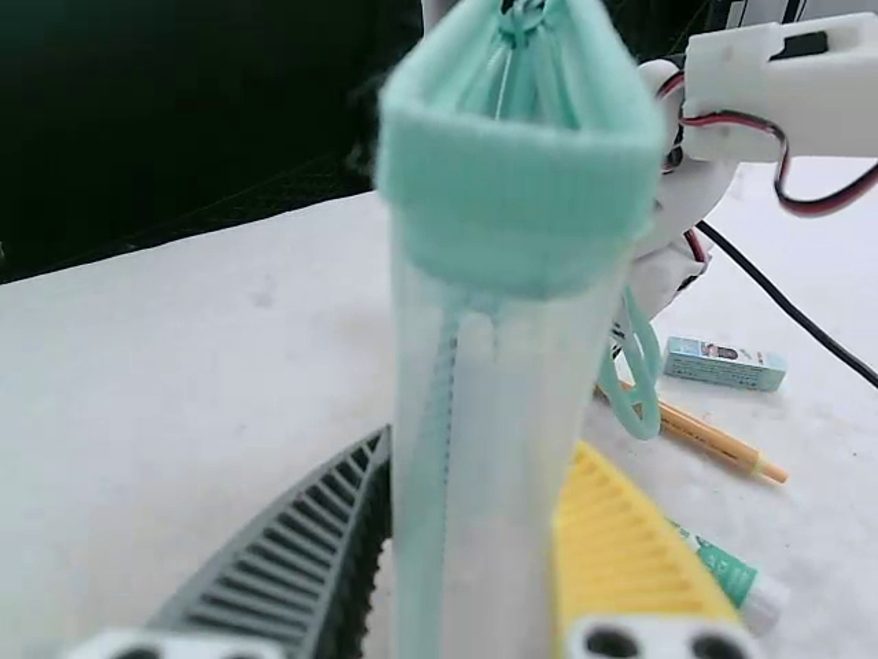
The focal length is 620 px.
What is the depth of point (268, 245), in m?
0.431
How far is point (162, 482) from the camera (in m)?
0.282
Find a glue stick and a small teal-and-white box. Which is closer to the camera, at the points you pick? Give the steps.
Glue stick: at (757, 596), depth ≈ 21.9 cm
Small teal-and-white box: at (693, 360), depth ≈ 31.1 cm
Comparison: 21.9 < 31.1
Answer: glue stick
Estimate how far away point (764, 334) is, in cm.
34.8
